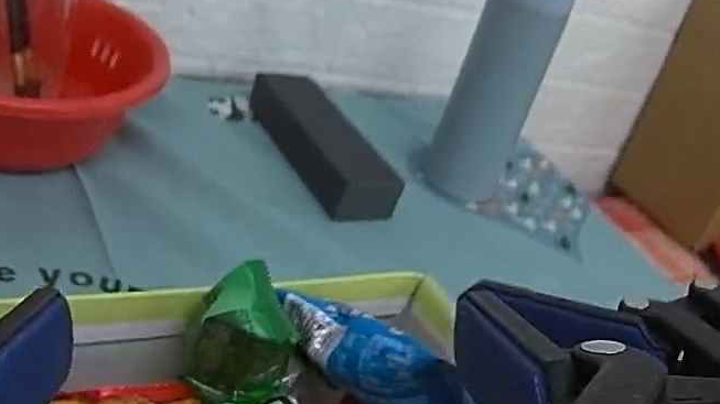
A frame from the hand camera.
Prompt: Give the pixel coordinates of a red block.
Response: No red block in view, so I can't say.

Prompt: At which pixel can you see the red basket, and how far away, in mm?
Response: [38, 134], 446 millimetres

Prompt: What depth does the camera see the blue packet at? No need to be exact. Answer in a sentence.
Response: In camera coordinates, the blue packet has a depth of 270 millimetres.

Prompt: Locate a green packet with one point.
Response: [244, 342]

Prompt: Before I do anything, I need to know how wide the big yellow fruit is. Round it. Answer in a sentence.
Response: I don't see a big yellow fruit.

